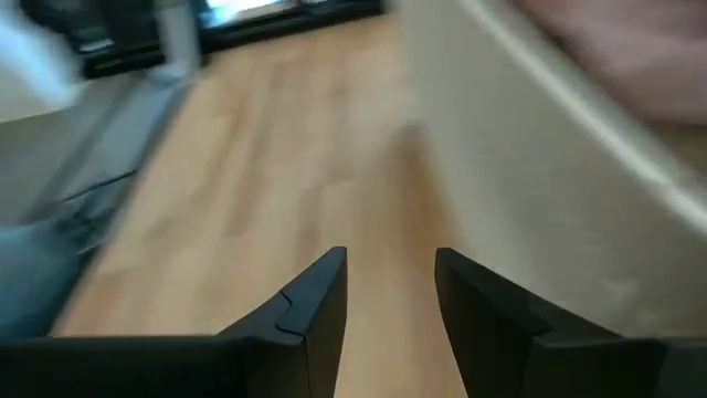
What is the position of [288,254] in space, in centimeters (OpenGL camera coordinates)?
(-6.3, -5.0, -33.0)

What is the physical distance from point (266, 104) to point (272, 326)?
496mm

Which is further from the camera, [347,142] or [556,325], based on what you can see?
[347,142]

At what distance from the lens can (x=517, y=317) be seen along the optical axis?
0.208 ft

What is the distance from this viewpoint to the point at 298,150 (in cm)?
42.9

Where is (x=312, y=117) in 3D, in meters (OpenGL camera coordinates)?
(-0.059, 0.108, -0.469)

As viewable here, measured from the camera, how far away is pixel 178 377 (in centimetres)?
3.6

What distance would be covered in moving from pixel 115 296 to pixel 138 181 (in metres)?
0.171

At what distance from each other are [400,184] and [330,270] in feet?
0.917

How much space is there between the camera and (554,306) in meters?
0.068

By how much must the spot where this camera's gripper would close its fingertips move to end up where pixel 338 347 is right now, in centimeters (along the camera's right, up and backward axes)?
(-1.5, -1.8, 2.1)

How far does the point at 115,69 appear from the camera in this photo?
725mm

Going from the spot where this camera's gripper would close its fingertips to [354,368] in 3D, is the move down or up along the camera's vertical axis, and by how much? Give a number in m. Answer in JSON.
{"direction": "down", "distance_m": 0.100}

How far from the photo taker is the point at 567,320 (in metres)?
0.063

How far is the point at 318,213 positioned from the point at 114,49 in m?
0.669

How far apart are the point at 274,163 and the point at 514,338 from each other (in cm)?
38.9

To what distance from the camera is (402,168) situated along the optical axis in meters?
0.374

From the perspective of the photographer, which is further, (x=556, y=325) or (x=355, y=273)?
(x=355, y=273)

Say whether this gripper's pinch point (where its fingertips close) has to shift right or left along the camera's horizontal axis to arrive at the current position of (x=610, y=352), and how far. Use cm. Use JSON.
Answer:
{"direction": "right", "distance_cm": 1.9}

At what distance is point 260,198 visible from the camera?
1.273ft

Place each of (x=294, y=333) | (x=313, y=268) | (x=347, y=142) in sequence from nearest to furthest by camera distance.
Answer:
(x=294, y=333), (x=313, y=268), (x=347, y=142)

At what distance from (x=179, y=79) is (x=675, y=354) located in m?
0.726

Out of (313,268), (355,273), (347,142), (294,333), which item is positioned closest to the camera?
(294,333)

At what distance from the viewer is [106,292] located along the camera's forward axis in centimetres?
34.6

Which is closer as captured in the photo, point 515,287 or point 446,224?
point 515,287

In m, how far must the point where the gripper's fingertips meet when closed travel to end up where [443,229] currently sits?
0.214

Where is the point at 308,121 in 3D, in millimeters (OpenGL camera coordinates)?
(-63, 103, -466)
